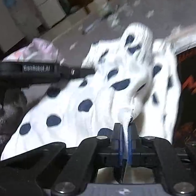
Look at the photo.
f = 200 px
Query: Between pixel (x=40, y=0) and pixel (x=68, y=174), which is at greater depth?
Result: pixel (x=40, y=0)
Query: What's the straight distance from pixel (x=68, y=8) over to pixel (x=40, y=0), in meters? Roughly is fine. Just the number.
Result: 0.65
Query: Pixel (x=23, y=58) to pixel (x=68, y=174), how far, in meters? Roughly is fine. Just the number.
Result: 0.41
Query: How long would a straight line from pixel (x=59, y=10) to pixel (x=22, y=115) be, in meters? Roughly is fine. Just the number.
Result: 4.08
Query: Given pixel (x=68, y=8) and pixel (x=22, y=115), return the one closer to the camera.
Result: pixel (x=22, y=115)
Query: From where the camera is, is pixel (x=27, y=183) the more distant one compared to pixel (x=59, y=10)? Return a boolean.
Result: false
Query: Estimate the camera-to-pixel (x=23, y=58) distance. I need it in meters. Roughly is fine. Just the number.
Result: 0.43
